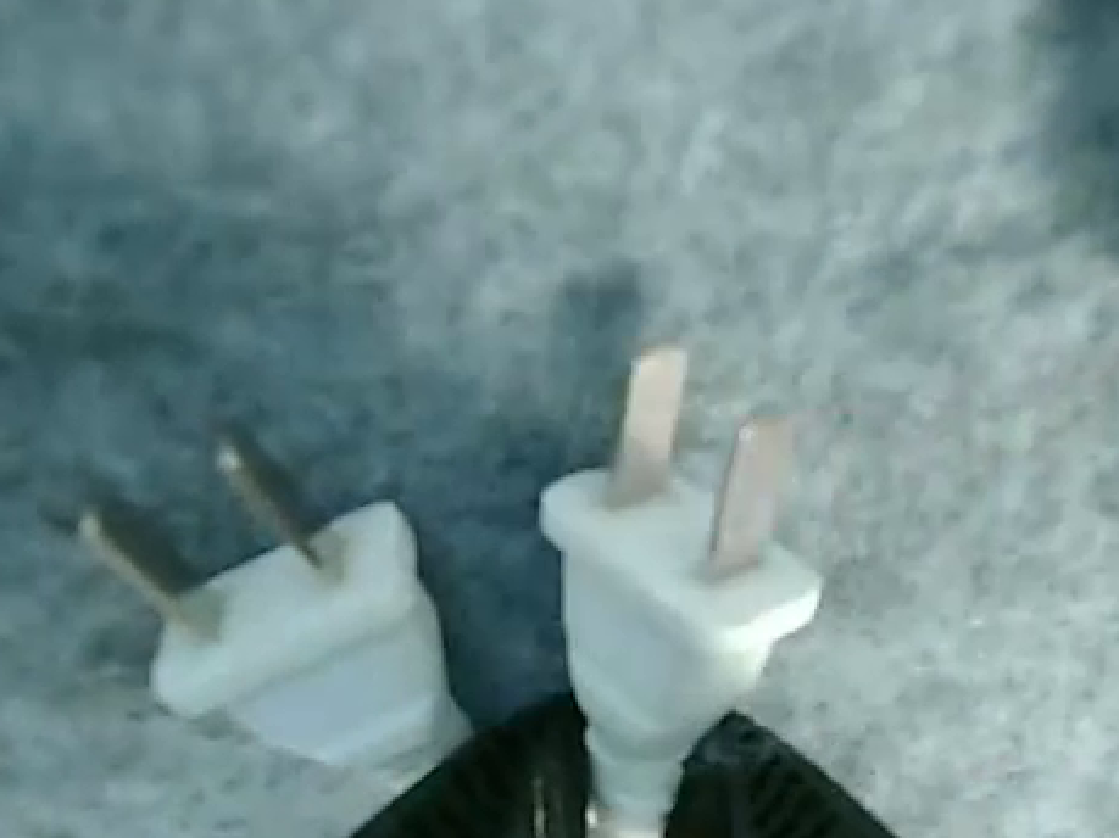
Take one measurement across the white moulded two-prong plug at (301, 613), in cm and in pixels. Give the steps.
Real span ≈ 2.6 cm
Edges: (151, 683), (415, 562)
Span in pixels = sqrt((415 - 151)^2 + (683 - 562)^2) = 290 px
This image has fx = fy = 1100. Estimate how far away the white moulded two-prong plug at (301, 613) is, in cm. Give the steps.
Depth = focal length * real span / span in pixels = 1100 * 2.6 / 290 = 9.9 cm
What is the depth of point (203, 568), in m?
0.106
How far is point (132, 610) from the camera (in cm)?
10.7
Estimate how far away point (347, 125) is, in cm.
8.5
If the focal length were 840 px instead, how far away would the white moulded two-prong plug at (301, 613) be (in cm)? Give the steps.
Depth = focal length * real span / span in pixels = 840 * 2.6 / 290 = 7.5 cm
